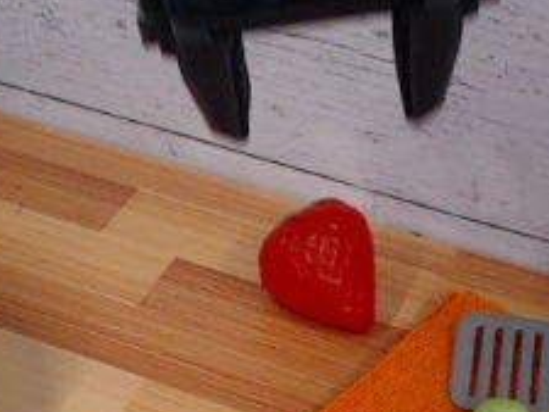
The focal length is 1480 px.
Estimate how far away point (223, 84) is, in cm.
42.9
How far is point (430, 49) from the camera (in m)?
0.42
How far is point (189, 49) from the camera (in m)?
0.42
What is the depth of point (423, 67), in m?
0.42
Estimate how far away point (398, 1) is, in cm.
41.6
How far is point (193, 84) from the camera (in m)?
0.43
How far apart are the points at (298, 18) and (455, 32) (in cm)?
4.4
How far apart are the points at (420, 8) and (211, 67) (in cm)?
6.1
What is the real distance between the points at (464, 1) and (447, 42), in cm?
1.2
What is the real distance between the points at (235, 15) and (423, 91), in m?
0.06
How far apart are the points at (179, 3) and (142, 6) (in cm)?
1.5
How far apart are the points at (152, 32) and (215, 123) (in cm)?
3.6
